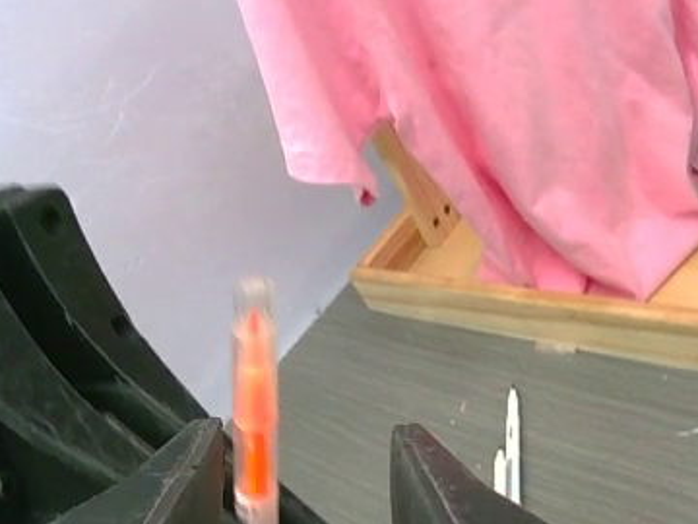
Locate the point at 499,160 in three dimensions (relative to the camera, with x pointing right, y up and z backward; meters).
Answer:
(0.109, 0.073, -0.572)

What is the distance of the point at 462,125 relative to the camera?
56.2cm

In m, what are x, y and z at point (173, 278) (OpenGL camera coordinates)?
(-0.183, -0.018, -0.792)

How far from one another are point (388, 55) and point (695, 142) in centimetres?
29.5

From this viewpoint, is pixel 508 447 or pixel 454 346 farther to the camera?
pixel 454 346

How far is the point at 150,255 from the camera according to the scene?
772mm

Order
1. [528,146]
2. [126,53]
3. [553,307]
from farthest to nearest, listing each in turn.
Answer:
1. [126,53]
2. [553,307]
3. [528,146]

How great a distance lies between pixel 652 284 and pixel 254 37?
37.9 cm

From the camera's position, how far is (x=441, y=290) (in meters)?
0.706

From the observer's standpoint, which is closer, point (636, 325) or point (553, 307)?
point (636, 325)

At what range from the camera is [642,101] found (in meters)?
0.617

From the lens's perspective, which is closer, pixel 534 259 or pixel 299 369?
pixel 534 259

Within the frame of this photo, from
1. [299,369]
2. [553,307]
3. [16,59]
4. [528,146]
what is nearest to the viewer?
[528,146]

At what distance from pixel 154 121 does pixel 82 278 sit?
0.595 metres

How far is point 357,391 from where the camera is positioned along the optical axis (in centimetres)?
72.5

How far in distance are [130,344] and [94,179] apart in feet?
1.873

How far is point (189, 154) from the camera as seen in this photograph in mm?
786

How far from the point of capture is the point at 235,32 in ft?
2.627

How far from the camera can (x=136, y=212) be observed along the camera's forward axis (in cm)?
75.7

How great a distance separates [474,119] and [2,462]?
443mm

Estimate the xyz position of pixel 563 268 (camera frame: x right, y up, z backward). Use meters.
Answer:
(0.179, -0.007, -0.649)

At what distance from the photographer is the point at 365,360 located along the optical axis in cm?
75.6

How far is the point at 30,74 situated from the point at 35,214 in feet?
1.807
